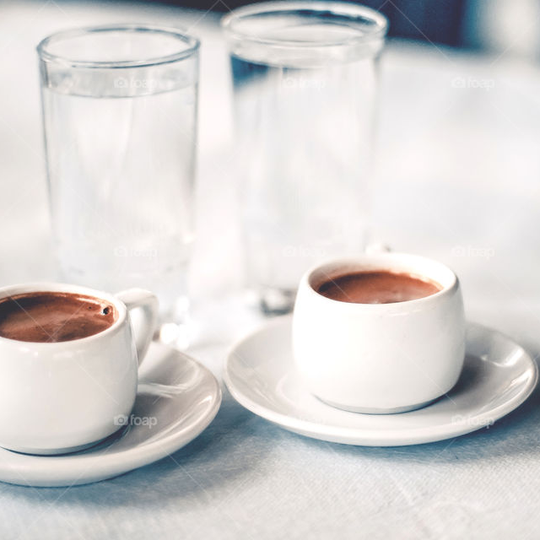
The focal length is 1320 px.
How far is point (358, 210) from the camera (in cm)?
64.3
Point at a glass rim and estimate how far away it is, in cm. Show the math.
Pixel: (117, 63)
Edges: (36, 48), (200, 43)
Apparent size = sqrt((200 - 36)^2 + (48 - 43)^2) = 164 px
Physical size ≈ 7.1 cm
Distance = focal length * physical size / apparent size = 1320 * 7.1 / 164 = 57.1 cm
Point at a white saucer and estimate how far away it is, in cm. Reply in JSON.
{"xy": [101, 461], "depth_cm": 45.6}
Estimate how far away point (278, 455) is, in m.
0.49
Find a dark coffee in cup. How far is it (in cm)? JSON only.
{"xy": [46, 317], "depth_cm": 49.5}
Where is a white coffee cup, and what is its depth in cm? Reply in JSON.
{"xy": [51, 375], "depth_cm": 46.5}
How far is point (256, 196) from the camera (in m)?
0.64
